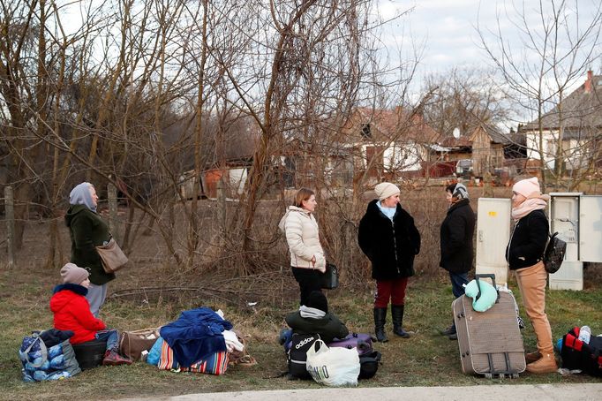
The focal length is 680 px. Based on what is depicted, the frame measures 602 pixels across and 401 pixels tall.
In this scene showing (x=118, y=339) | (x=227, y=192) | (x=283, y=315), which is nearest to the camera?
(x=118, y=339)

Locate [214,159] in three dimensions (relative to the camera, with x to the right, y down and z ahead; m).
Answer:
(-1.46, -0.70, 11.61)

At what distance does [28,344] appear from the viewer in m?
5.78

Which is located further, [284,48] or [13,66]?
[13,66]

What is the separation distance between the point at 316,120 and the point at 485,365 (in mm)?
5136

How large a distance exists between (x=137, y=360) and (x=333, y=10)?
19.6 feet

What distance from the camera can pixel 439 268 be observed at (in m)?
11.2

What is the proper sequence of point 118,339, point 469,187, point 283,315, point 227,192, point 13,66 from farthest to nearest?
point 469,187 → point 13,66 → point 227,192 → point 283,315 → point 118,339

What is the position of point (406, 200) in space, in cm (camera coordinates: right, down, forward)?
(178, 1, 1156)

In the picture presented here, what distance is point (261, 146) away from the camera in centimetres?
1059

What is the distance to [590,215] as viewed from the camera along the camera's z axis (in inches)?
411

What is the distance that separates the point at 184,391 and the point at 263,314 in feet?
11.2

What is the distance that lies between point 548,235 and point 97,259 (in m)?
4.51

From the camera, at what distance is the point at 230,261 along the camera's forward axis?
10945 millimetres

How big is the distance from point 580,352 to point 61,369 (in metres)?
4.49

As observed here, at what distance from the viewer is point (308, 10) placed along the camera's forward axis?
10.0m

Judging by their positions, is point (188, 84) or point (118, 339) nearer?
point (118, 339)

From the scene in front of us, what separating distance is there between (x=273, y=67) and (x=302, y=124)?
941 mm

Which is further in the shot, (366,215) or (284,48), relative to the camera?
(284,48)

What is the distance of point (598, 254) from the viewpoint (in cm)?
1033

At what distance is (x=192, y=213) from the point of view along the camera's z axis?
38.2 feet

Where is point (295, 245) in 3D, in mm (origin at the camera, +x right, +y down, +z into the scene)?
(-61, 477, 7324)

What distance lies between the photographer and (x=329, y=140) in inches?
411
